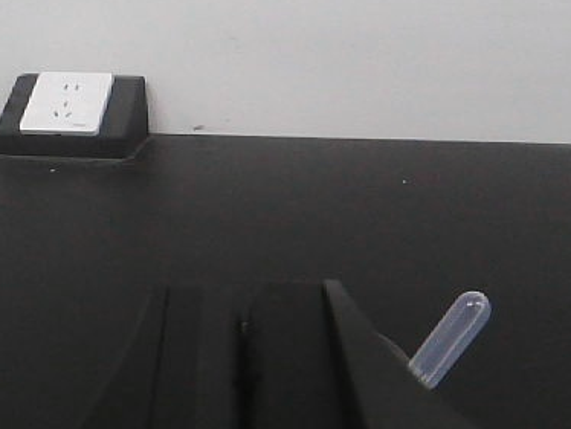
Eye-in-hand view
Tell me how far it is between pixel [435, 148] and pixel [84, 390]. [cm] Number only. 47.3
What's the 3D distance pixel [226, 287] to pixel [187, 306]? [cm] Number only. 40.7
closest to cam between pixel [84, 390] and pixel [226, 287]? pixel [84, 390]
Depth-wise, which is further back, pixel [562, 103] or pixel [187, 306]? pixel [562, 103]
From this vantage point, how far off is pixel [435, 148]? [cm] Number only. 77.2
